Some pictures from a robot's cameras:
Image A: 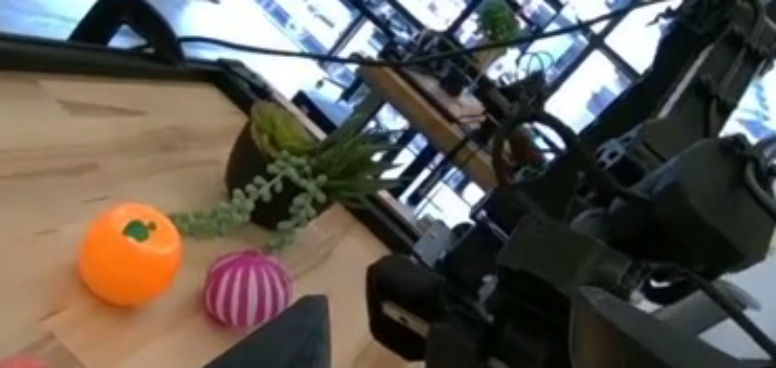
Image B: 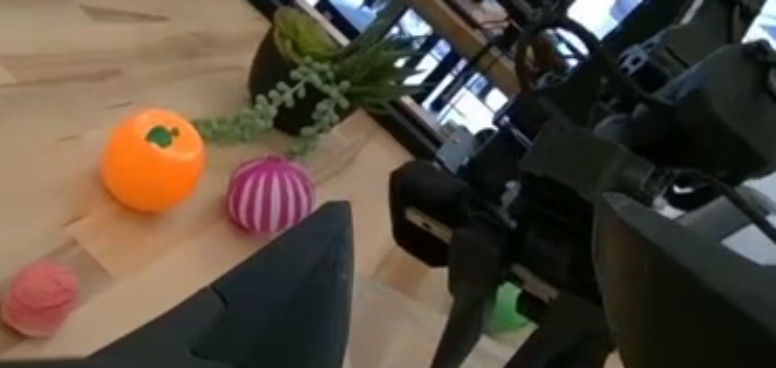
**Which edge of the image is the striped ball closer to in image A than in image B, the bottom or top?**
Bottom.

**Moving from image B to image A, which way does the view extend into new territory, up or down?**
Up.

